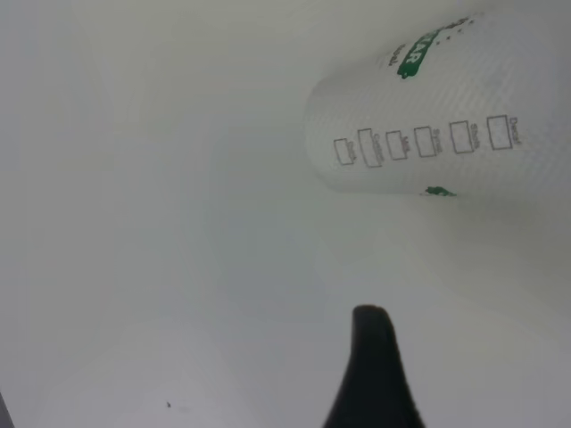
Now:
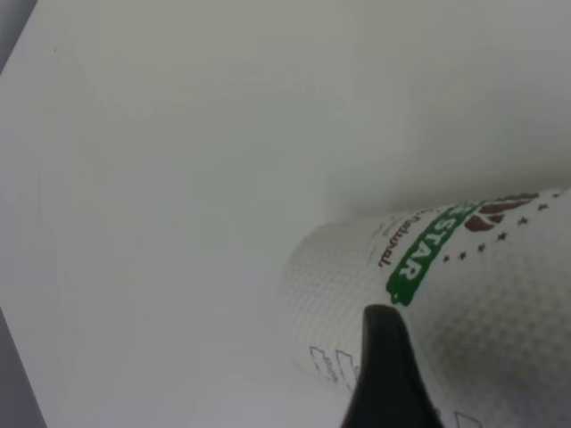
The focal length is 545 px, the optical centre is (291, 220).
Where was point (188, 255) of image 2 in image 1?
[158, 140]
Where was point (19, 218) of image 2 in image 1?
out of view
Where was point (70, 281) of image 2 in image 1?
[20, 178]
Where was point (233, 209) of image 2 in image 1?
[207, 95]
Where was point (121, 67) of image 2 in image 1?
out of view
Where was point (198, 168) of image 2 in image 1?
[176, 61]
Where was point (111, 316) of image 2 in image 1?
[67, 207]
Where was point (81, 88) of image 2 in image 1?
out of view
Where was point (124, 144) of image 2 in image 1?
[101, 41]
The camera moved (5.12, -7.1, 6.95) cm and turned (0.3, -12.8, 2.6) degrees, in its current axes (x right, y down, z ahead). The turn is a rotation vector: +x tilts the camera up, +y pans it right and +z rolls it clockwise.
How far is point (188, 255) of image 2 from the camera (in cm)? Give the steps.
In image 1: (158, 140)
Lens distortion: small
Without the rotation = (158, 140) rotated by (-0.3, 12.8, -2.6) degrees = (279, 148)
Disparity in y = 148 − 255 = -107 px
Pixels from centre = 148 − 220 = -72 px
Depth = (focal length × move down − pixels from centre × move ahead) / disparity = (545 × (-7.1) − (-72) × 6.95) / (-107) = (-3869.5 − (-500.4)) / (-107) = -3369.1 / (-107) = 31.5 cm
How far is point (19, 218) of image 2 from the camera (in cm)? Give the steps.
In image 1: out of view, so can't triangulate
Estimated depth ≈ 45.4 cm
